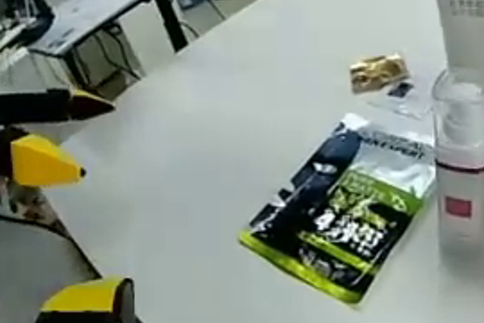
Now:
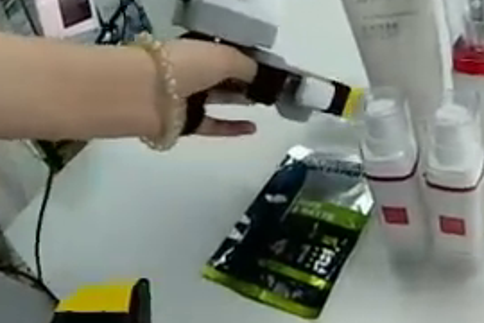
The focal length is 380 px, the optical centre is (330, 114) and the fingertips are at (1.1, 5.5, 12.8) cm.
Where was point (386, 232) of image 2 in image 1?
[443, 222]
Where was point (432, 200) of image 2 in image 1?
out of view
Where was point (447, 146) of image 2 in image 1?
out of view
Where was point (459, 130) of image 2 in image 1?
out of view
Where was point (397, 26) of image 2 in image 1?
out of view
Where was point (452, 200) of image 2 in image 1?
out of view
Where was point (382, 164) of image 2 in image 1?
[458, 152]
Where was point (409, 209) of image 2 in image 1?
[474, 202]
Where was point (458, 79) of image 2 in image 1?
out of view
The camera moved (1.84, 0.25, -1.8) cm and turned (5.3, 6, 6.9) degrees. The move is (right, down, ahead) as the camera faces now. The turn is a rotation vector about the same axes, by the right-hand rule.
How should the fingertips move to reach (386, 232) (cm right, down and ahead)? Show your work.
Same point in image 1: (443, 222)
Lens distortion: too large to triangulate
Depth by eye ≈ 23.1 cm
Right of the camera ≈ 3.5 cm
Down from the camera ≈ 7.5 cm
From the fingertips = (right, down, depth) - fingertips = (3.5, 7.5, 23.1) - (1.1, 5.5, 12.8) = (2.4, 2.0, 10.3) cm
Between the fingers? no
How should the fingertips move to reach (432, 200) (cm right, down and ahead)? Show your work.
Same point in image 1: out of view, so can't triangulate
Depth by eye ≈ 19.3 cm
Right of the camera ≈ 5.4 cm
Down from the camera ≈ 4.5 cm
From the fingertips = (right, down, depth) - fingertips = (5.4, 4.5, 19.3) - (1.1, 5.5, 12.8) = (4.3, -1.0, 6.5) cm
Between the fingers? no
